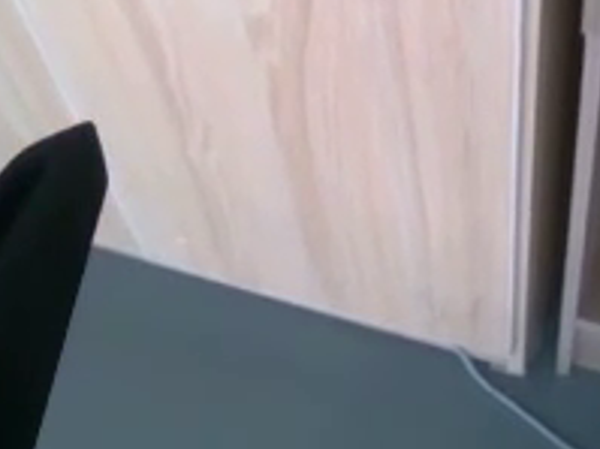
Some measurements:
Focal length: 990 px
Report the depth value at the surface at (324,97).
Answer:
27.6 inches
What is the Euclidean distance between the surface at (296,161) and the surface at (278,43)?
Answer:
4.9 inches
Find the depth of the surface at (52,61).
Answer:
31.2 inches
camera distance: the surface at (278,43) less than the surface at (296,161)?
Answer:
yes
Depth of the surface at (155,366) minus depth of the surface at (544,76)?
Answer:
15.5 inches
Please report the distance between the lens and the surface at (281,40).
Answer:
26.2 inches
